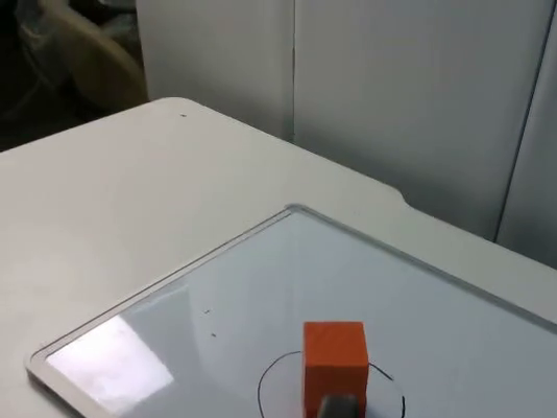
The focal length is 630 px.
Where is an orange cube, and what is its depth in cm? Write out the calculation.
Location: (335, 345)
Endpoints: (304, 379), (367, 379)
Size in pixels = 367 − 304 = 63 px
Real size ≈ 4.8 cm
Depth = focal length × real size ÷ size in pixels = 630 × 4.8 ÷ 63 = 48.0 cm
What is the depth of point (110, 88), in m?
2.02
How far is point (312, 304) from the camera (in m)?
0.68
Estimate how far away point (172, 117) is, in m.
1.05
